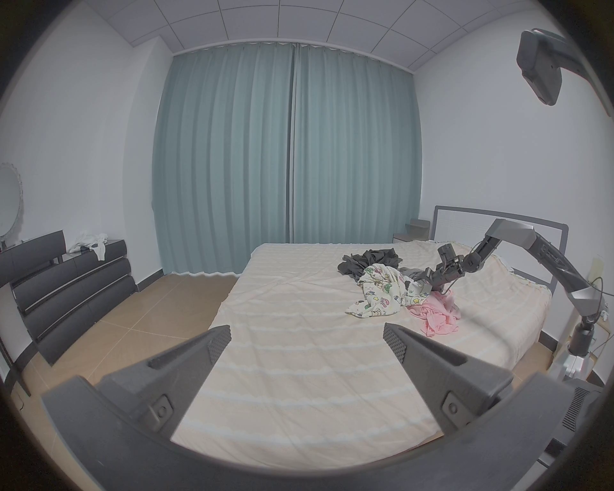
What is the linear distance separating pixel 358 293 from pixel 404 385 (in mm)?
428

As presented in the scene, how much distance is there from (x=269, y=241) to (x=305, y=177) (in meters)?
0.780

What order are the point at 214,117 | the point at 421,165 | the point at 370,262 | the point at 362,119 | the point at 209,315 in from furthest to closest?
the point at 421,165 > the point at 362,119 > the point at 214,117 > the point at 209,315 > the point at 370,262

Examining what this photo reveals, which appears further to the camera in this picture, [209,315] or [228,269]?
[228,269]

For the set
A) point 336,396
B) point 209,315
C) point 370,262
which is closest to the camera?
point 336,396

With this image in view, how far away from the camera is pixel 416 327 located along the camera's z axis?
1.446 ft

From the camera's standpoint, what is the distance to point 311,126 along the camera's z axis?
152.0cm

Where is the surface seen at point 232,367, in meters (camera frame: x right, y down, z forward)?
(-0.173, 0.286, 0.312)

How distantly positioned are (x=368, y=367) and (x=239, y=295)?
543 millimetres

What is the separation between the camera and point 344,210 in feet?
5.860

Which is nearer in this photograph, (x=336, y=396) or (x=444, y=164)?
(x=336, y=396)

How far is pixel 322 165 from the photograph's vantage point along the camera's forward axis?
1639mm

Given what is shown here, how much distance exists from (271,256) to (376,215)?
1.344m

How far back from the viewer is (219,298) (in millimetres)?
1334

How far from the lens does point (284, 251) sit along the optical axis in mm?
1299

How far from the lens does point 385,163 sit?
68.16 inches

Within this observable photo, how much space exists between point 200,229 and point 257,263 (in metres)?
1.079

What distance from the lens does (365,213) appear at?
1844 millimetres

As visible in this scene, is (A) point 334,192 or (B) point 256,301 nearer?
(B) point 256,301

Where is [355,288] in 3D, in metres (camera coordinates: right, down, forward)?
(0.227, 0.196, 0.725)

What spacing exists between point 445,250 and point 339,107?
188.4 centimetres

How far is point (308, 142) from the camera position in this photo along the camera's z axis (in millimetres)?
1559

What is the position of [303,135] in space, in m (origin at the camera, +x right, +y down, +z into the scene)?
(-0.020, -1.157, 1.534)
